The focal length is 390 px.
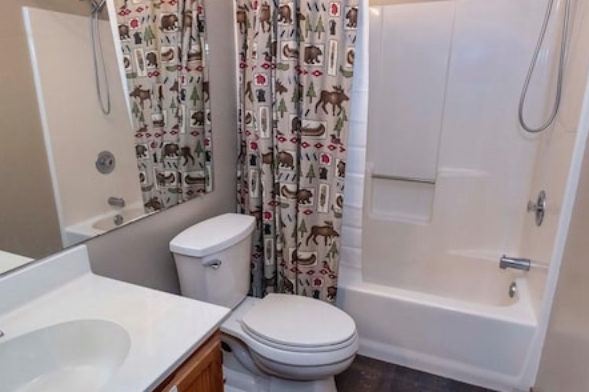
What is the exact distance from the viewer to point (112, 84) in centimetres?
130

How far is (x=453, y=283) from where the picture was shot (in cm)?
242

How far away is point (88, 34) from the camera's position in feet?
3.91

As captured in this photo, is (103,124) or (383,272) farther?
(383,272)

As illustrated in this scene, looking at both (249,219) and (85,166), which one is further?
(249,219)

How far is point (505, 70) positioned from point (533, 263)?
1.05m

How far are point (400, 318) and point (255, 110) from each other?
3.97 ft

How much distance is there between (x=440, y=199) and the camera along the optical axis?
2439mm

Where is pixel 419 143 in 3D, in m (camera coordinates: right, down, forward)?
(0.77, -0.32, 2.42)

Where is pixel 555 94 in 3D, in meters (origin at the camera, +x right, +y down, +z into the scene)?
(1.32, -0.52, 2.00)

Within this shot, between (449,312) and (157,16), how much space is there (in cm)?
174

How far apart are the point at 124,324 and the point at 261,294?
3.84 ft

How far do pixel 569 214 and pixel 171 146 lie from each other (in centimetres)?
159

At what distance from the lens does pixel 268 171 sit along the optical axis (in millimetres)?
1864

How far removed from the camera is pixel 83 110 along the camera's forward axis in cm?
120

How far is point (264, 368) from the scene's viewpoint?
1518 mm

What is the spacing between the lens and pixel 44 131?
1.07m

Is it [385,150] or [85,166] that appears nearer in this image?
[85,166]

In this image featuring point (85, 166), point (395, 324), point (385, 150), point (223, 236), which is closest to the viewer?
point (85, 166)

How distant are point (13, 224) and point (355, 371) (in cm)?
159

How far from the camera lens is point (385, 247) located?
2606 millimetres

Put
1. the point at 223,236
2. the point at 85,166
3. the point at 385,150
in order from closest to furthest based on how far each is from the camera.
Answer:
1. the point at 85,166
2. the point at 223,236
3. the point at 385,150

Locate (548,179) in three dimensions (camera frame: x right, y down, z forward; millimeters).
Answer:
(1206, -79, 1862)
